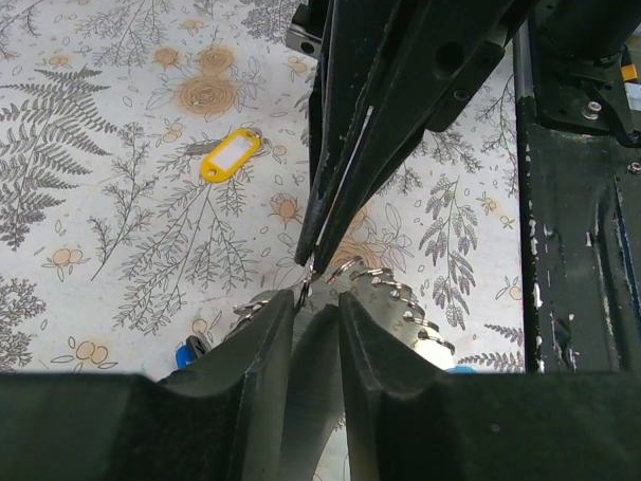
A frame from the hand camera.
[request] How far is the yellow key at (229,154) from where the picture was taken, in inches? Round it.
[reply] 11 in
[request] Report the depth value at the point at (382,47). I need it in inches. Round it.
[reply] 5 in
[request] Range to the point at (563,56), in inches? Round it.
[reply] 13 in
